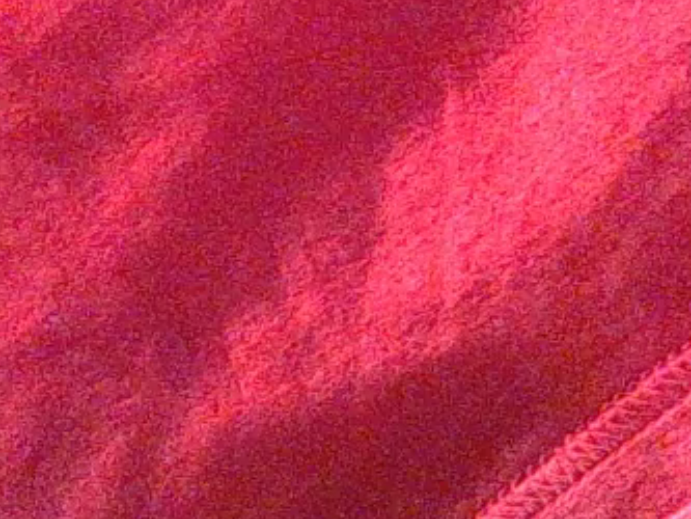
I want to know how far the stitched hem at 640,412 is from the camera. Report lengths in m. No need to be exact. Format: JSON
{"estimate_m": 0.11}

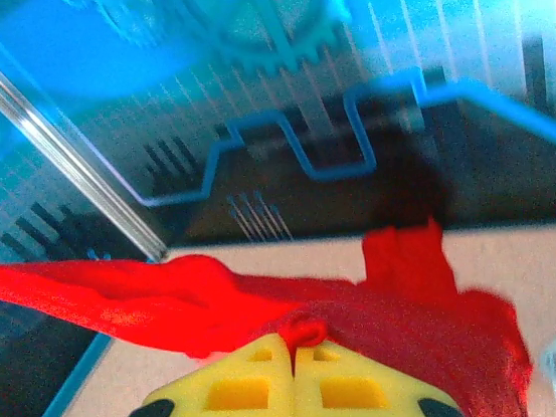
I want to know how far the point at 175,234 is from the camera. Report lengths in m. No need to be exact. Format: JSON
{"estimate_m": 1.02}

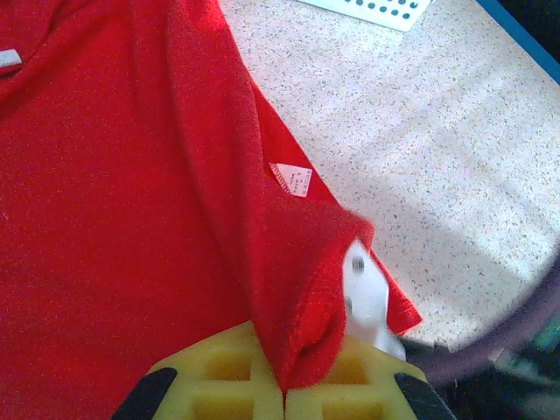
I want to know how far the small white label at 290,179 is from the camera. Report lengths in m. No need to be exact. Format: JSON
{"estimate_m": 0.30}

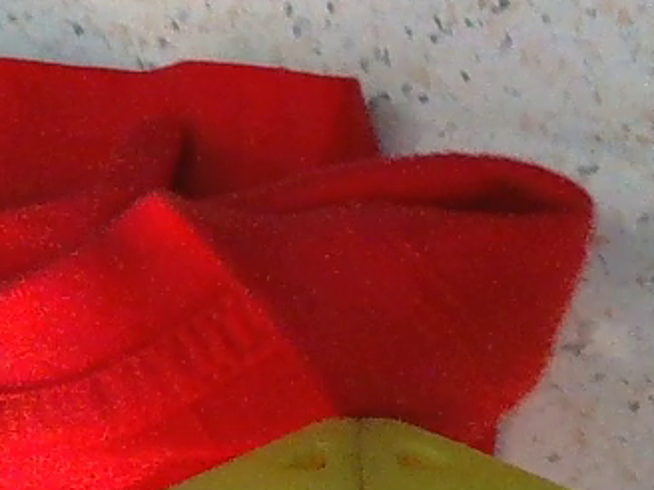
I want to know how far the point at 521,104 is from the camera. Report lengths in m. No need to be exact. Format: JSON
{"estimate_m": 0.14}

